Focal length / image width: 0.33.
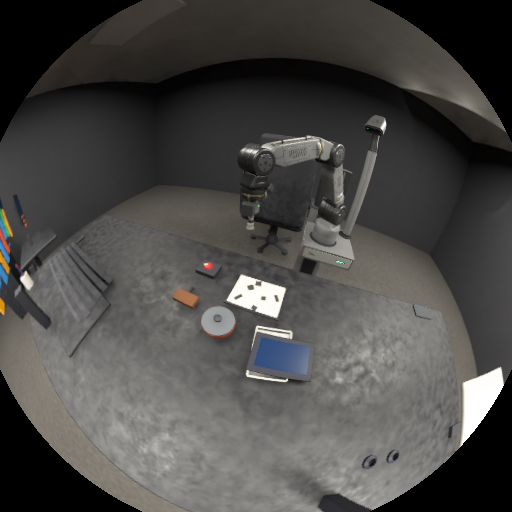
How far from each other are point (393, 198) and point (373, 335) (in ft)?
11.55

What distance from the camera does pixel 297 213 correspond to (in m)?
1.53

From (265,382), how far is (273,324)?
0.758 ft

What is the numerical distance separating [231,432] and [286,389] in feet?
0.75

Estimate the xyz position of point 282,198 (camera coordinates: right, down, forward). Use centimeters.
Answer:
(24.7, -53.5, 149.6)

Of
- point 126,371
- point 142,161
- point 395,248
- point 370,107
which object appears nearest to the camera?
point 126,371

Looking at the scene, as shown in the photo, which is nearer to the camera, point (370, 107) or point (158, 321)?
point (158, 321)

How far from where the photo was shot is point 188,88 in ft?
7.82

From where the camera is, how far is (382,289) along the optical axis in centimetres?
181.6

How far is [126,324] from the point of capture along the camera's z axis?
0.51 meters

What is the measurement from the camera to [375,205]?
9.430 ft

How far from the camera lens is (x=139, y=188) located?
147.79 inches

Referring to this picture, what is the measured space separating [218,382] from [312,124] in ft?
12.21

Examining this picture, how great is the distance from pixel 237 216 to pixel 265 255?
113.1 centimetres

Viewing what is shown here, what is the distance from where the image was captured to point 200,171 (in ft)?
12.39

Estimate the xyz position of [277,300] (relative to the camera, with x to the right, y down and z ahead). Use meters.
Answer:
(0.091, 0.188, 0.692)

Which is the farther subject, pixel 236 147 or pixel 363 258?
pixel 236 147

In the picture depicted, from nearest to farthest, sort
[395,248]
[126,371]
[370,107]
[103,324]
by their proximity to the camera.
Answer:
[126,371] < [103,324] < [370,107] < [395,248]

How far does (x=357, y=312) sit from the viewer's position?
2.196 feet

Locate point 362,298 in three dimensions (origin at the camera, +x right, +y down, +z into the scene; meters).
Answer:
(0.553, 0.221, 0.736)

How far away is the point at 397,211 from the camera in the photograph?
2.71m

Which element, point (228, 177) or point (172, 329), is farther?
point (228, 177)

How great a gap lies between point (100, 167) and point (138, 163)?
1.21 metres
